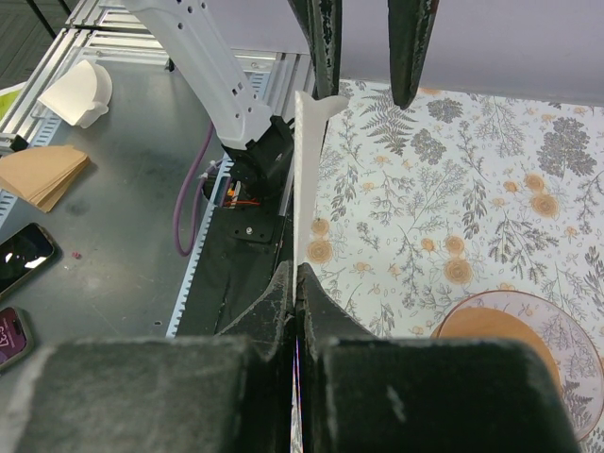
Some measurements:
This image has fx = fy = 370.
Question: If I'm looking through this camera, how far away is the spot at pixel <466, 331>?
Answer: 35.7cm

Question: Answer this for the image: the spot at pixel <250, 87> closer to the camera than the spot at pixel <564, 176>? Answer yes or no.
Answer: Yes

Question: If you measured from the camera, how much farther would the spot at pixel <79, 131> be than the spot at pixel <580, 260>?
Answer: 16.2cm

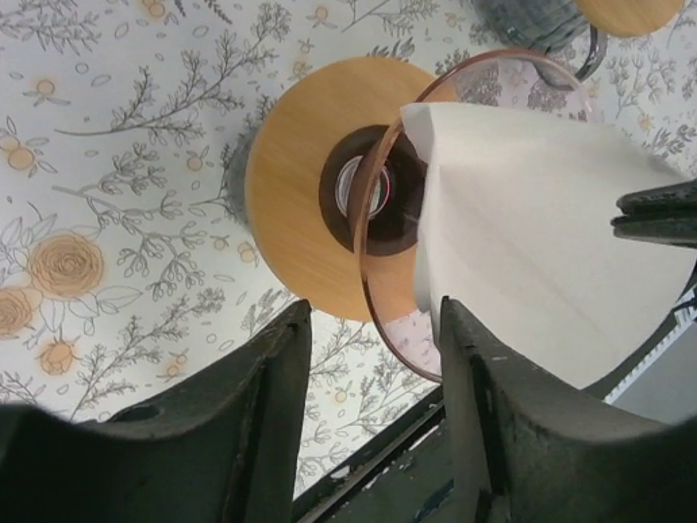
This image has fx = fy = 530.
Question: If I'm looking through this camera, how far away is the spot at pixel <328, 268>?
Answer: 23.1cm

Question: Answer this for the image: the spot at pixel <269, 56> closer to the camera than the spot at pixel <11, 114>? Answer yes or no.
Answer: No

Question: If you measured from the camera, how much farther would the spot at pixel <261, 323> be than the spot at pixel <70, 158>?
Answer: 6.2cm

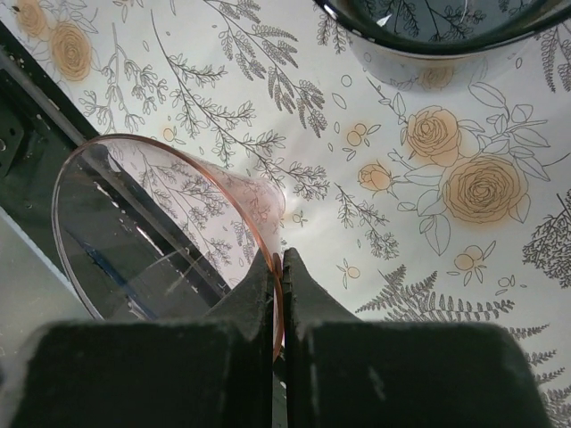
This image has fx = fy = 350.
Question: If I'm looking through this camera, how far away is the spot at pixel <559, 330>?
Answer: 19.9cm

Question: Answer this for the image: the spot at pixel <169, 50> closer to the camera than the spot at pixel <374, 53>? Answer yes or no.
Answer: No

Question: If you measured from the camera, how much farther would the spot at pixel <283, 217> be than the spot at pixel <52, 337>?
Answer: 20.3cm

